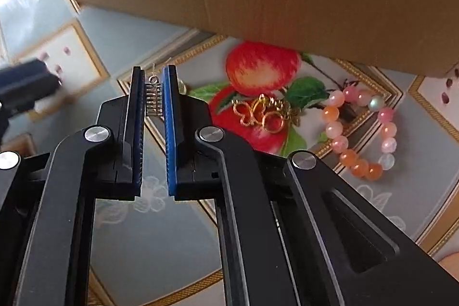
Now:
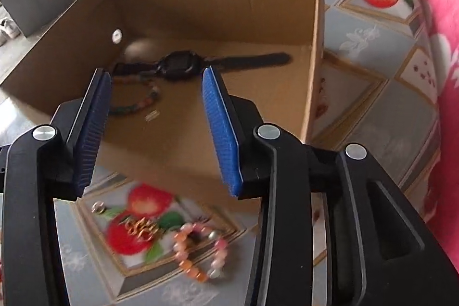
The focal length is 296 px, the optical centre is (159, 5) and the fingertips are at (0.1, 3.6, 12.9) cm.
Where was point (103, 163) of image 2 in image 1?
[168, 13]
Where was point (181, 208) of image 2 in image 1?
[315, 70]
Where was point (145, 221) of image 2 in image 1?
[266, 99]
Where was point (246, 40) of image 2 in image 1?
out of view
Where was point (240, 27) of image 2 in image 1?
out of view
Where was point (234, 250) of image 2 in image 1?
[400, 124]
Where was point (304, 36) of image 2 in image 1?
out of view
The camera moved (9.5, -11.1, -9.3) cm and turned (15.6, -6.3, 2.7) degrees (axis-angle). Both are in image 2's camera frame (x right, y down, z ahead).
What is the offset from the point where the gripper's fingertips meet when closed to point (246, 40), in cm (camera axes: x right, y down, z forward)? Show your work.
Same point in image 1: out of view, so can't triangulate
Depth by eye ≈ 36.9 cm
Right of the camera ≈ 11.3 cm
Down from the camera ≈ 4.4 cm
From the fingertips = (right, down, depth) - fingertips = (11.3, 4.4, 36.9) - (0.1, 3.6, 12.9) = (11.2, 0.8, 24.0) cm
If I closed now, would that point be between the fingertips? no
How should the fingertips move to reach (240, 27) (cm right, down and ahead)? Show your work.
Same point in image 1: out of view, so can't triangulate
Depth by eye ≈ 36.0 cm
Right of the camera ≈ 10.2 cm
Down from the camera ≈ 2.7 cm
From the fingertips = (right, down, depth) - fingertips = (10.2, 2.7, 36.0) - (0.1, 3.6, 12.9) = (10.1, -0.9, 23.1) cm
If I closed now, would that point be between the fingertips? no
